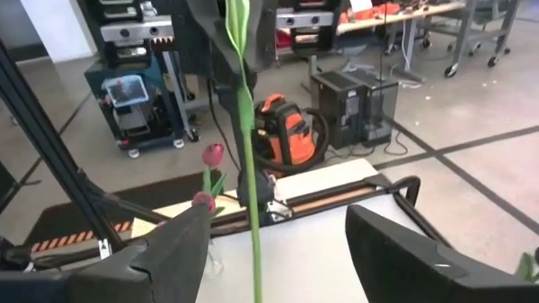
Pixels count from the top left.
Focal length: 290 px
Operator: From the wrist camera's view, on which side of the gripper, right or left, could another object sit while sharing the green leaf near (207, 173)'s side?
Robot: Left.
Operator: If the green leaf is the target, is a leftward correction in the camera view the wrong move?
Robot: No.
